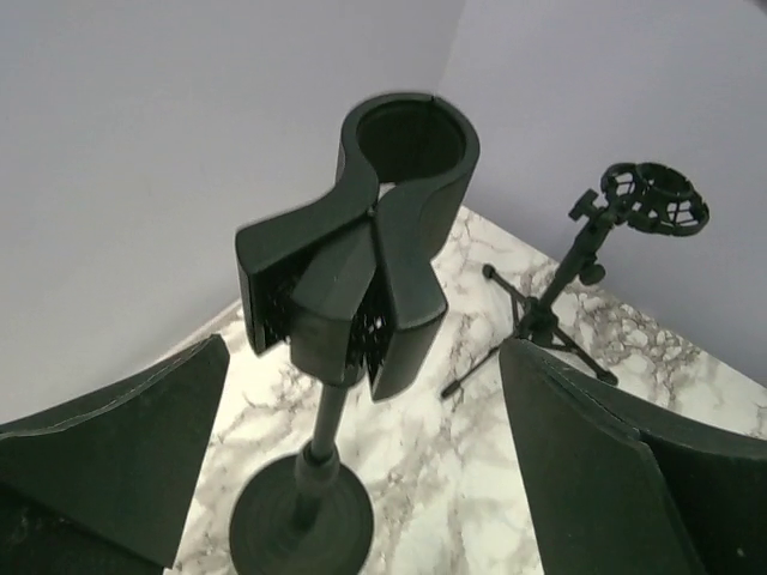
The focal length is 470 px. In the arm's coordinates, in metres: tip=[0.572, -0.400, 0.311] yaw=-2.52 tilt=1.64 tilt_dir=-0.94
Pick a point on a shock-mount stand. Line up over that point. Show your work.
Shock-mount stand: at (648, 197)
Spot straight below the gripper: (366, 352)
Gap right in the image ≈ 0.254 m
Gap up in the image ≈ 0.252 m
Image right, in the arm's axes = (cos(yaw), sin(yaw)) = (cos(-2.52), sin(-2.52)) = (-0.813, -0.582)
Image up, in the arm's axes = (-sin(yaw), cos(yaw)) = (0.582, -0.813)
Move = gap right * image right + gap up * image up = 0.254 * (-0.813, -0.582) + 0.252 * (0.582, -0.813) = (-0.060, -0.353) m
Target = tip + move = (0.572, -0.400) + (-0.060, -0.353) = (0.512, -0.753) m
Distance to move = sqrt((-0.060)^2 + (-0.353)^2) = 0.358 m
Lined up already (within 0.02 m)? 0.358 >= 0.02, so no
